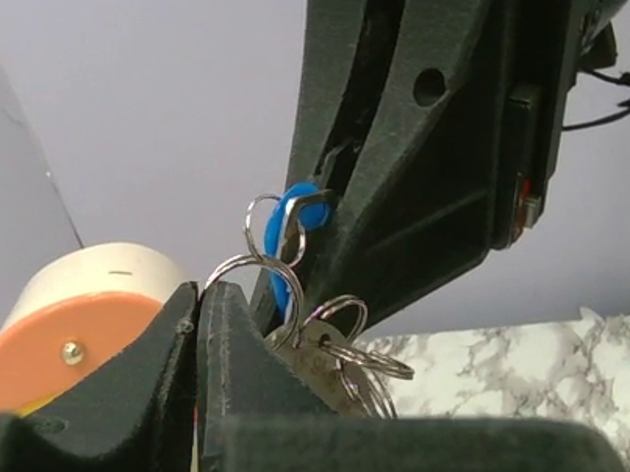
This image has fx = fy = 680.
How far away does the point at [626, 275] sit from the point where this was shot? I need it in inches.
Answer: 32 inches.
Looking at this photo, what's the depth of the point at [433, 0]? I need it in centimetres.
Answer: 17 centimetres.
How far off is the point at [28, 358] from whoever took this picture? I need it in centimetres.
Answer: 60 centimetres.
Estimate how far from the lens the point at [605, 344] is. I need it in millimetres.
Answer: 745 millimetres.
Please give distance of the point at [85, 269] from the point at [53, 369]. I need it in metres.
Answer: 0.11 metres.
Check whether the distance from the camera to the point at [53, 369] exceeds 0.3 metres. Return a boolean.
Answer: True
